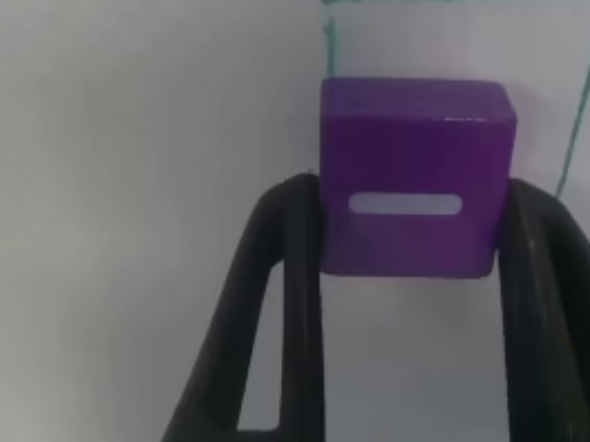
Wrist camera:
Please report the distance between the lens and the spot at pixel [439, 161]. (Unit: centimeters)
11.2 centimeters or so.
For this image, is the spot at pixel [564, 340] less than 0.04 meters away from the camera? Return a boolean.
False
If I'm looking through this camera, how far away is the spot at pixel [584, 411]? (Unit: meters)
0.077 meters, roughly.
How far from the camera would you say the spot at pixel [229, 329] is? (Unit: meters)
Roughly 0.097 meters.
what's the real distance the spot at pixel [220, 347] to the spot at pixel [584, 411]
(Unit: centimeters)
It's about 4.5 centimeters.
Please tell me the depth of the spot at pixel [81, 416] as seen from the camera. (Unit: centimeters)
Estimated at 17.4 centimeters.
